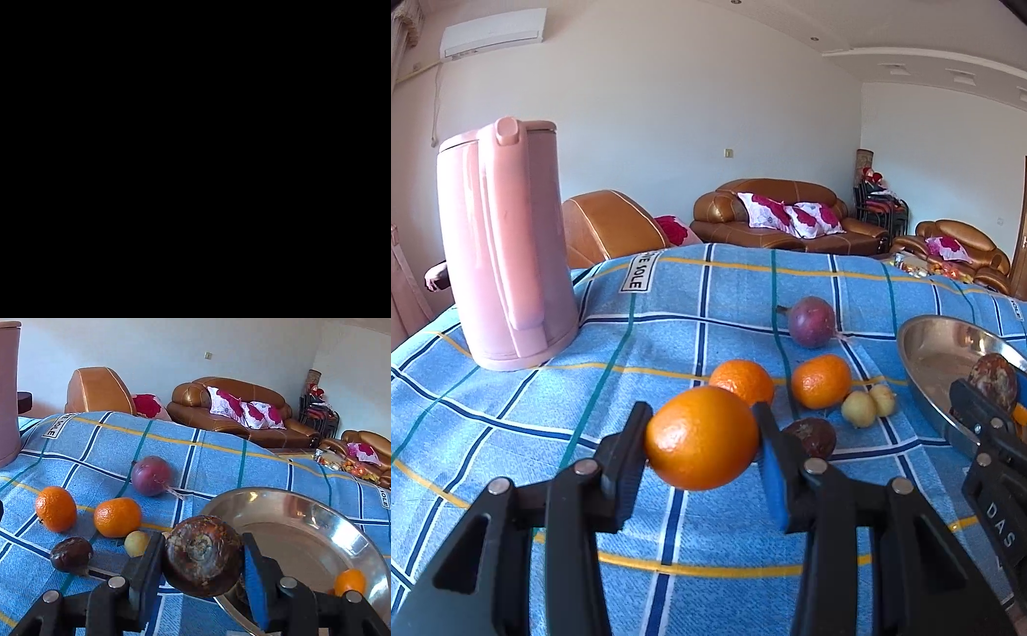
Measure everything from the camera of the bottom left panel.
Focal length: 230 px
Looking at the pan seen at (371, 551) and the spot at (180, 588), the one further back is the pan seen at (371, 551).
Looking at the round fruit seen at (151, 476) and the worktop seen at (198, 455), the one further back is the worktop.
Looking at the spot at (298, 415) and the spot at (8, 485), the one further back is the spot at (298, 415).
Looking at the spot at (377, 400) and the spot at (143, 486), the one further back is the spot at (377, 400).
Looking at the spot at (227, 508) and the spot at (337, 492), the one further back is the spot at (337, 492).
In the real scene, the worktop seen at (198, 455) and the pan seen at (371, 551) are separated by 11.0 in, point to point.
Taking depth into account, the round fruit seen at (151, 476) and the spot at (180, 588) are 7.3 in apart.
